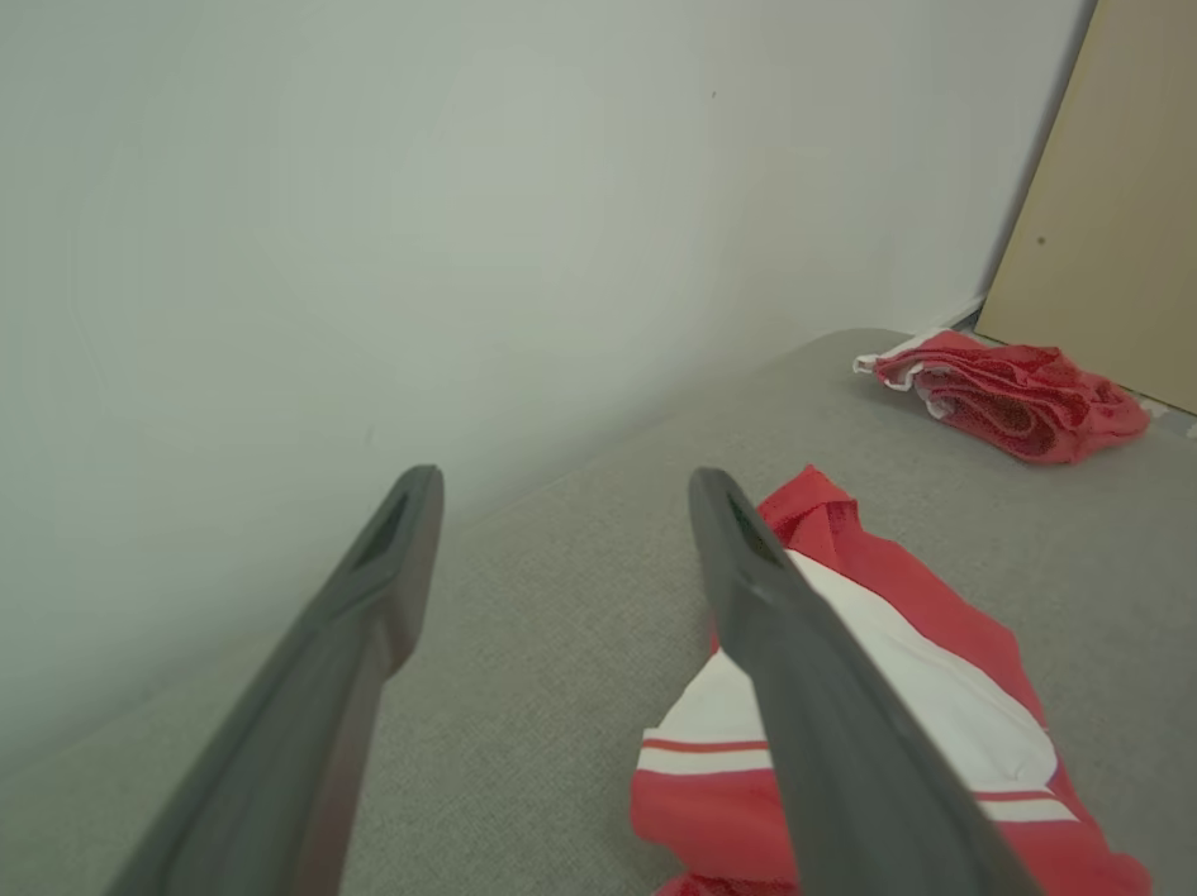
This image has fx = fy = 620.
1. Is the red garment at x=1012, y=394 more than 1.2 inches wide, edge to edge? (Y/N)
Y
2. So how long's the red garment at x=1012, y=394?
around 6.1 inches
